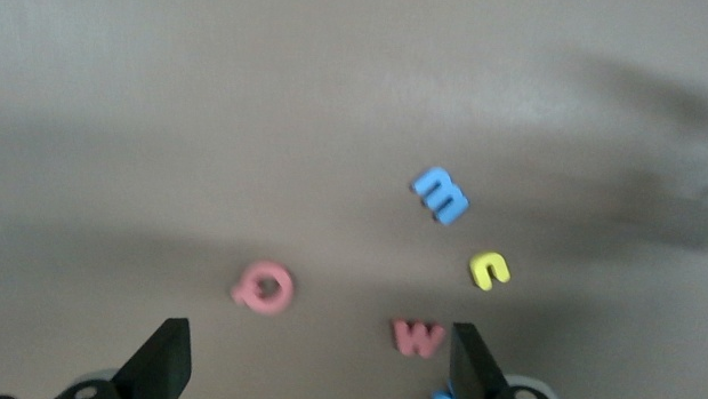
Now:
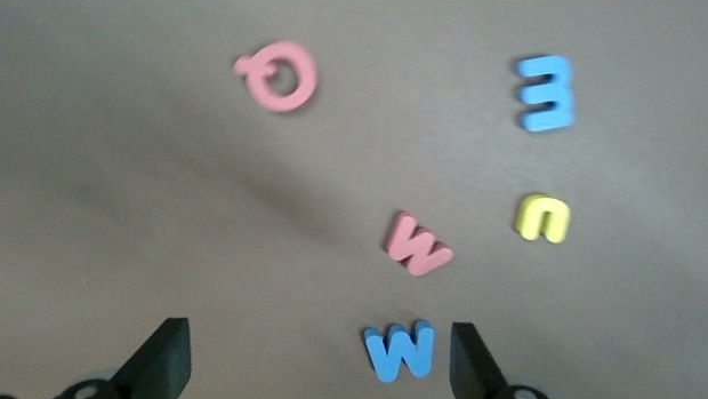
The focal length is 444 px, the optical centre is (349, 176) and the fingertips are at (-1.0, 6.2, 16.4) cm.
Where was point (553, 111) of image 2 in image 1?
[453, 202]
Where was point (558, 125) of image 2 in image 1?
[462, 208]
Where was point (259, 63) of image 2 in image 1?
[248, 287]
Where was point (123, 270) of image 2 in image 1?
out of view
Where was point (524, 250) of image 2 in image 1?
[490, 297]
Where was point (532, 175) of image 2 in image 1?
[465, 248]
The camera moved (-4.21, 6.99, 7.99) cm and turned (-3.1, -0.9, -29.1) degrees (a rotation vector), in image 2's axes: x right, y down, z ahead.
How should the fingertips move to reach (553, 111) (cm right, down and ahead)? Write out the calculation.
Same point in image 1: (453, 202)
Lens distortion: small
Without the rotation = (453, 202) rotated by (3.1, 0.9, 29.1) degrees = (440, 228)
Disparity in y = 228 - 111 = 117 px
Pixels from centre = 228 - 176 = 52 px
Depth = (focal length · move down - pixels from centre · move ahead) / disparity = (444 · 6.99 - 52 · 7.99) / 117 = (3103.56 - 415.48) / 117 = 2688.08 / 117 = 23.0 cm
Right of the camera = (x - centre x) · depth / focal length = (553 - 349) · 23.0 / 444 = 10.6 cm
Down from the camera = (y - centre y) · depth / focal length = (111 - 176) · 23.0 / 444 = -3.4 cm
From the fingertips = (right, down, depth) - fingertips = (10.6, -3.4, 23.0) - (-1.0, 6.2, 16.4) = (11.6, -9.6, 6.6) cm
If I closed now, would that point be between the fingertips? no
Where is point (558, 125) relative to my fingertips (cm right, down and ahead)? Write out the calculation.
Same point in image 1: (462, 208)
Lens distortion: small
Without the rotation = (462, 208) rotated by (3.1, 0.9, 29.1) degrees = (445, 238)
Disparity in x = 445 - 558 = -113 px
Pixels from centre = 445 - 349 = 96 px
Depth = (focal length · move right - pixels from centre · move ahead) / disparity = (444 · (-4.21) - 96 · 7.99) / (-113) = (-1869.24 - 767.04) / (-113) = -2636.28 / (-113) = 23.3 cm
Right of the camera = (x - centre x) · depth / focal length = (558 - 349) · 23.3 / 444 = 11.0 cm
Down from the camera = (y - centre y) · depth / focal length = (125 - 176) · 23.3 / 444 = -2.7 cm
From the fingertips = (right, down, depth) - fingertips = (11.0, -2.7, 23.3) - (-1.0, 6.2, 16.4) = (12.0, -8.9, 6.9) cm
If I closed now, would that point be between the fingertips? no
